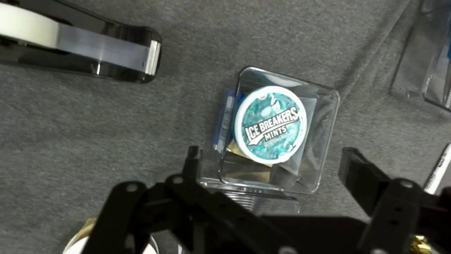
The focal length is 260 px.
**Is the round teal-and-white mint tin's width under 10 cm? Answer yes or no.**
Yes.

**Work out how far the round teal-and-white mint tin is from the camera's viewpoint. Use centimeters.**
23.5 cm.

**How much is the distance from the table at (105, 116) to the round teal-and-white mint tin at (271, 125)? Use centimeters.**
16.3 cm.

